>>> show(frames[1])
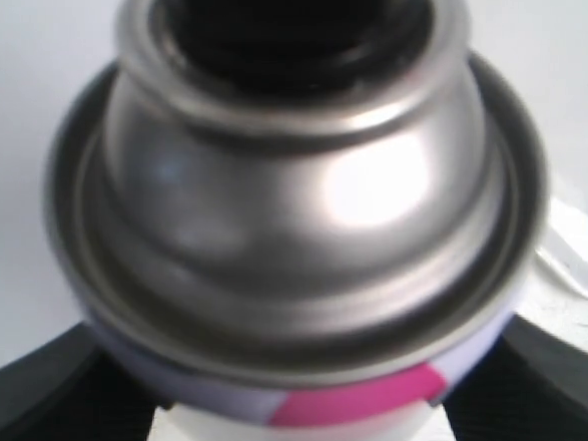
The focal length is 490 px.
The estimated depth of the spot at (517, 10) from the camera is 263 millimeters.
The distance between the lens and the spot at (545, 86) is 261 millimeters.
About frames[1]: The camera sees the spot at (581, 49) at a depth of 265 millimeters.
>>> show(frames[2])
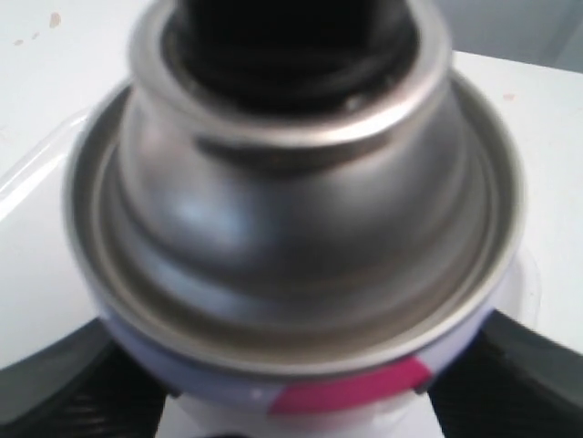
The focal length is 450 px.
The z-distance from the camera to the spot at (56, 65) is 312 millimeters.
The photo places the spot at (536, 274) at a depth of 198 millimeters.
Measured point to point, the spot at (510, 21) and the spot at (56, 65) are 366 millimeters apart.
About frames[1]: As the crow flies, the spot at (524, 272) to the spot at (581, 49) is 125 millimeters.
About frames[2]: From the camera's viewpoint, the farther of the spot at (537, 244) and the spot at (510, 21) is the spot at (510, 21).
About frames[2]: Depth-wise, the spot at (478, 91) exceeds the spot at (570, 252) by 65 millimeters.
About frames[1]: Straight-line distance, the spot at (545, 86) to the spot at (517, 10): 44 millimeters.
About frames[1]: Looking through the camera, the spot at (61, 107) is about 233 millimeters away.
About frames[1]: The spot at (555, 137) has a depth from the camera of 259 millimeters.
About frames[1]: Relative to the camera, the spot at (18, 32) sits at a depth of 233 millimeters.
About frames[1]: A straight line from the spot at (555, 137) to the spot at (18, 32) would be 273 millimeters long.
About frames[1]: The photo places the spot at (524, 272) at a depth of 251 millimeters.
